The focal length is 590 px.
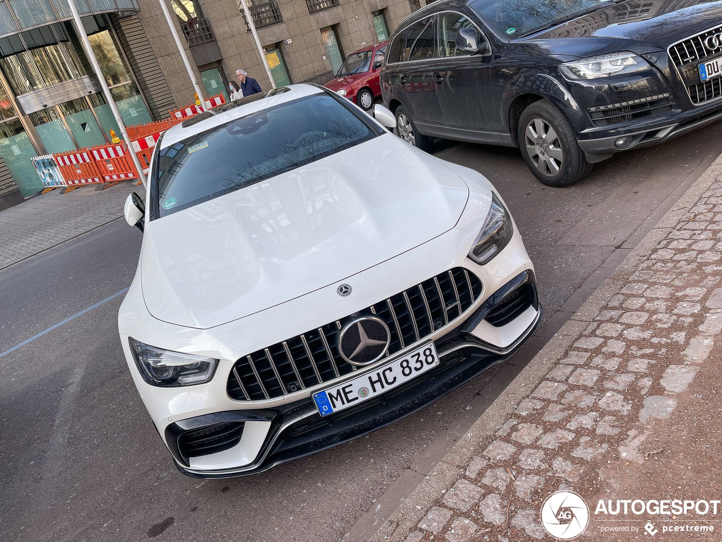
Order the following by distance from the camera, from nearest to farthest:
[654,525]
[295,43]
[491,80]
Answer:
[654,525], [491,80], [295,43]

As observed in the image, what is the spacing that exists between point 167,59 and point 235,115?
19.0 metres

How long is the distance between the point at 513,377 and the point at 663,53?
292 cm

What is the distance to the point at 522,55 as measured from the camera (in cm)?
511

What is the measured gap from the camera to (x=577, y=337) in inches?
127

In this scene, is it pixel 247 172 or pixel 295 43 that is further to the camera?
pixel 295 43

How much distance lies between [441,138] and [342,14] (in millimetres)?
23585

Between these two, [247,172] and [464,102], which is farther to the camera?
[464,102]

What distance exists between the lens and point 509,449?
2.60 m

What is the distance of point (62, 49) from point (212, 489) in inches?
776

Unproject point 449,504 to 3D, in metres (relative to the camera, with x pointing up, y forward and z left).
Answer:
(-0.96, 2.43, -0.37)

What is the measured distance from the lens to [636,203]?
15.5ft

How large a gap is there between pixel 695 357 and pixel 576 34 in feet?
10.3

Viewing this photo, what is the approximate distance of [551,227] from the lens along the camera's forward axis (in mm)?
4820

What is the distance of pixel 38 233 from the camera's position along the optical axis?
11.8 meters

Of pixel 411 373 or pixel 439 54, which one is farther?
pixel 439 54

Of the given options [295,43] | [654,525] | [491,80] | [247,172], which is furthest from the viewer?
[295,43]

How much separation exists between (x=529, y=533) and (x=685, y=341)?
1.36 metres

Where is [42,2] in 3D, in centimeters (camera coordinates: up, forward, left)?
(783, 1720, 929)

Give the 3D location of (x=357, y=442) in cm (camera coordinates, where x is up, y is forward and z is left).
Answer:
(-90, 310, 2)

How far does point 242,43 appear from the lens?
24375mm

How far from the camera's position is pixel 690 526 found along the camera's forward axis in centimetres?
201

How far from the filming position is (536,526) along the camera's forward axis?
2.20m
